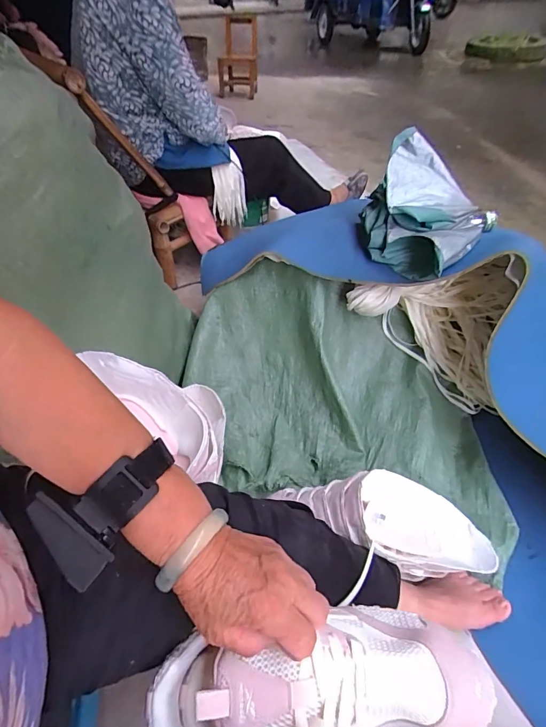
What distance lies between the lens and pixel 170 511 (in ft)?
0.907

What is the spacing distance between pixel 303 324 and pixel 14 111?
577 millimetres

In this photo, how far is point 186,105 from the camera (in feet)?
3.062

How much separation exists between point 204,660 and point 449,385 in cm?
72.3

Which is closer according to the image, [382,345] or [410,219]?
[410,219]

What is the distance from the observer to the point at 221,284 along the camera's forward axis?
0.930m

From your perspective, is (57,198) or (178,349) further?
(178,349)

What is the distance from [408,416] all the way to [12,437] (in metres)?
0.749

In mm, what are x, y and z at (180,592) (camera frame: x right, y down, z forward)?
(-63, 155, 269)

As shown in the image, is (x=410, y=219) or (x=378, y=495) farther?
(x=410, y=219)

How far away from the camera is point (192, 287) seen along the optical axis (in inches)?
49.72

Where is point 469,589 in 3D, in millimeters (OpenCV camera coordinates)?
(315, 361, 638)

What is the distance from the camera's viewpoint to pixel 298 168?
4.464 ft

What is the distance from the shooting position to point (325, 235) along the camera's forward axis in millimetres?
921

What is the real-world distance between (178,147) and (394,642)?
1155mm

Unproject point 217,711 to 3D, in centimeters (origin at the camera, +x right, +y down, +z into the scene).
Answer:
(-3.9, 24.2, 27.7)

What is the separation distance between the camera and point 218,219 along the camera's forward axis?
1228mm

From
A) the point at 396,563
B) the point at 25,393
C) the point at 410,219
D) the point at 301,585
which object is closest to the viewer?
the point at 25,393

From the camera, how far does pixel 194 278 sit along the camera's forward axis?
1299 millimetres

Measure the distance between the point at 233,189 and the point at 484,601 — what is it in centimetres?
112.0

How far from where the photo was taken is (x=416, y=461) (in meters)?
0.778

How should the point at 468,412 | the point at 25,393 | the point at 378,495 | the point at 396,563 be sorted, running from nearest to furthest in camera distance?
1. the point at 25,393
2. the point at 396,563
3. the point at 378,495
4. the point at 468,412

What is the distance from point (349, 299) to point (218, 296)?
304 mm
